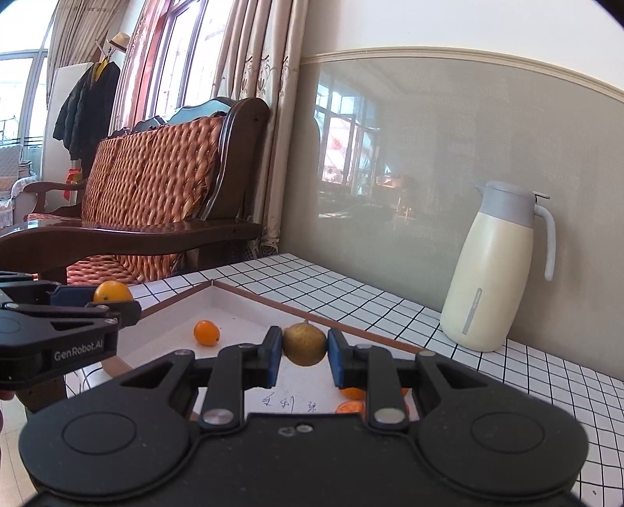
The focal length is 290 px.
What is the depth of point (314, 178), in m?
0.744
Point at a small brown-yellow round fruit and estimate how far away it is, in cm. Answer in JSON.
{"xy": [304, 342], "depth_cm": 12.6}
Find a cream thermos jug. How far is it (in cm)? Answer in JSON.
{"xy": [484, 296], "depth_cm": 38.9}
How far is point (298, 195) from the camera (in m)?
0.784
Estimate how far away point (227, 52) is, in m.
0.752
